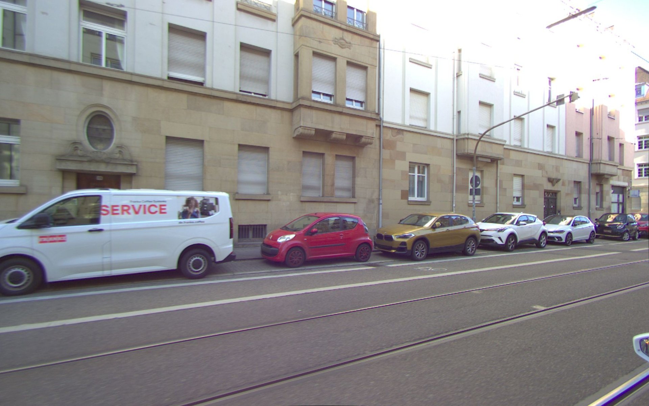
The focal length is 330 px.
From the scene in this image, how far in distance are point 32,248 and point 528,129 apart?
25.0m

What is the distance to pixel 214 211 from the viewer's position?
7856 millimetres

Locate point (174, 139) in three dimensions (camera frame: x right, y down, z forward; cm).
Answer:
(-513, -213, 1121)

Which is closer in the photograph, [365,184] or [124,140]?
[124,140]

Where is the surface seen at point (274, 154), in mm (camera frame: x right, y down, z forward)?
(-2020, -1888, 12768)

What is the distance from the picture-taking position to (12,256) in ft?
19.7

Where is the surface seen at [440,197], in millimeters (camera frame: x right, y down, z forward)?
(5986, -389, 17508)

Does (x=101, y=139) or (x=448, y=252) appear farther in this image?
(x=448, y=252)

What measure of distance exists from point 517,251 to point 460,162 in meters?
6.93

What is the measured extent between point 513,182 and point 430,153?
7.91 meters

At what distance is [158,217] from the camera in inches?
284

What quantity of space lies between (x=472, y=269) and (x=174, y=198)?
7424 mm

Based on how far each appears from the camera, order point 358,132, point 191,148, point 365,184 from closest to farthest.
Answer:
point 191,148, point 358,132, point 365,184

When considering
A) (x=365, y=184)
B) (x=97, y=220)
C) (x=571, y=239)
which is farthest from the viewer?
(x=571, y=239)

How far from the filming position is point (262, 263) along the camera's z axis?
9.20 meters

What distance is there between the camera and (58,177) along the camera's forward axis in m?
9.48

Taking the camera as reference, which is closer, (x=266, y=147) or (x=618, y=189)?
(x=266, y=147)

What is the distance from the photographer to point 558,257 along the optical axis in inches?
423

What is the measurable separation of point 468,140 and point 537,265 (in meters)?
9.95

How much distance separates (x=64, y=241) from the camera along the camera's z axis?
6.35m

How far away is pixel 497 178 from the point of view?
2005 cm

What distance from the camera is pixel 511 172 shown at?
21066 mm

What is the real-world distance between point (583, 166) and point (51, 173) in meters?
32.0
